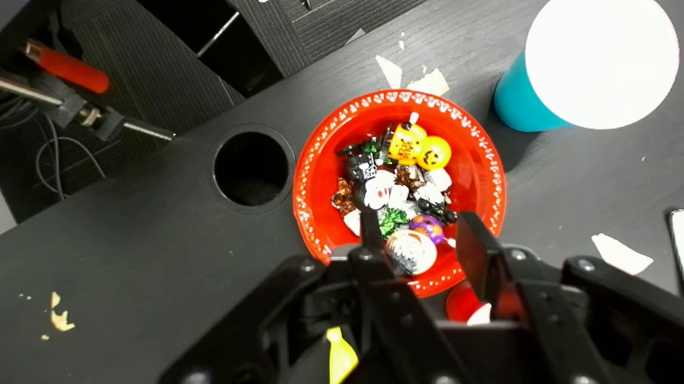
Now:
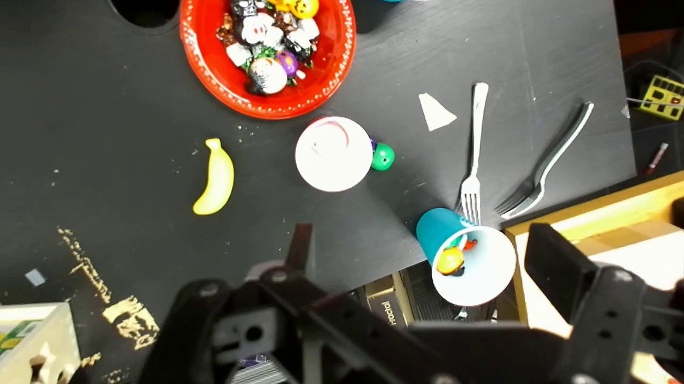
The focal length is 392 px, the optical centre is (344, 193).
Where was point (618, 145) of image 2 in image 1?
out of view
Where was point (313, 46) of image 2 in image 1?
[447, 198]
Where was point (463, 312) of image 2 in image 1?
out of view
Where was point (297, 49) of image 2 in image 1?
[427, 206]
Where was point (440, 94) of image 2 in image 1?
[621, 232]
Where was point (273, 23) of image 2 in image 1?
[396, 181]
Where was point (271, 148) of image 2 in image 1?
hidden
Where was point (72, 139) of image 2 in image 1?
[170, 342]
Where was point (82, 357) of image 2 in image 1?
out of view
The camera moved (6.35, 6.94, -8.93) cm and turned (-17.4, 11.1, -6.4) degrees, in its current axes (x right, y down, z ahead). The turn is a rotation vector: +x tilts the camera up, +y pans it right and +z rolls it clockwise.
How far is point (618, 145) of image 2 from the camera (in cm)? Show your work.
In image 1: out of view, so can't triangulate
Depth ≈ 55.7 cm
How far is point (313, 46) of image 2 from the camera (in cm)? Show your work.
In image 1: (447, 198)
Lens distortion: small
Without the rotation = (447, 198) rotated by (17.4, -11.1, 6.4) degrees = (376, 85)
Disparity in x = 376 - 313 = 63 px
Pixels from centre = 376 - 344 = 32 px
Depth = (focal length * move right - pixels from centre * move ahead) / disparity = (392 * 6.35 - 32 * (-8.93)) / 63 = (2489.2 - (-285.76)) / 63 = 2774.96 / 63 = 44.0 cm
